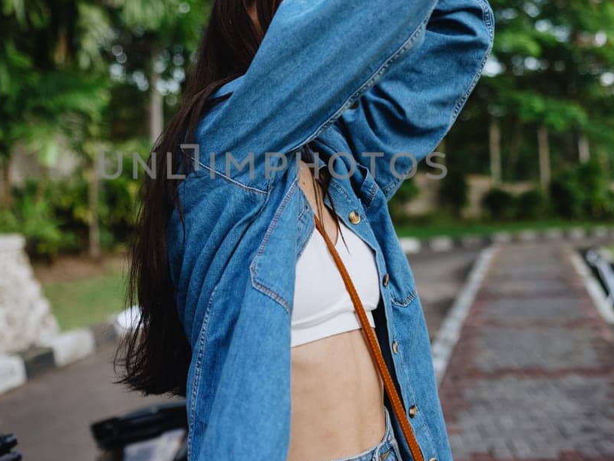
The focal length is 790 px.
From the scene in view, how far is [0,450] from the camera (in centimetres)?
172

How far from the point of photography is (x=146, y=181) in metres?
1.32

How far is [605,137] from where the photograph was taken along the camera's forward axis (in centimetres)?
2221

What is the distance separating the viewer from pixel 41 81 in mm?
8669

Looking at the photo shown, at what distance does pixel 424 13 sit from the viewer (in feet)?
3.65

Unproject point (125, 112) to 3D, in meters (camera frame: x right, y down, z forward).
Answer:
(-3.82, -2.47, 16.26)

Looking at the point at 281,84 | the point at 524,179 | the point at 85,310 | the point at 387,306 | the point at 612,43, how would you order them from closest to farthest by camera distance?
the point at 281,84
the point at 387,306
the point at 85,310
the point at 612,43
the point at 524,179

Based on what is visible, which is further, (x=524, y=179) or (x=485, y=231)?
(x=524, y=179)

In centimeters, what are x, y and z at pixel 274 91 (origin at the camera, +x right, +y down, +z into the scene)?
(-5, -20, 112)

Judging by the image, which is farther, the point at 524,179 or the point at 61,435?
the point at 524,179

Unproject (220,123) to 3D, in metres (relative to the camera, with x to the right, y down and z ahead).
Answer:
(-0.13, -0.16, 1.18)

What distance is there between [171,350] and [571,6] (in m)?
19.3

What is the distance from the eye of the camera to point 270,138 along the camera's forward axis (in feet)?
3.78

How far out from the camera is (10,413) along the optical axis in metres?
5.27

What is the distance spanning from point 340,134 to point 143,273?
415 mm

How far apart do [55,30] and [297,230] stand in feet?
30.1

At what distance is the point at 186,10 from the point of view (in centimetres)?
979

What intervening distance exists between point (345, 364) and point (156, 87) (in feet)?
40.6

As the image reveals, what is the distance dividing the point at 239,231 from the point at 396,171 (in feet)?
1.24

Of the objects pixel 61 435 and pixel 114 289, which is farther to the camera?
pixel 114 289

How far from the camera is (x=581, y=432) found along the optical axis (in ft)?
16.4

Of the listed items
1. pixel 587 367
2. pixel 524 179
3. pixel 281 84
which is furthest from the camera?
pixel 524 179

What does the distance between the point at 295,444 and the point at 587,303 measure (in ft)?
29.0
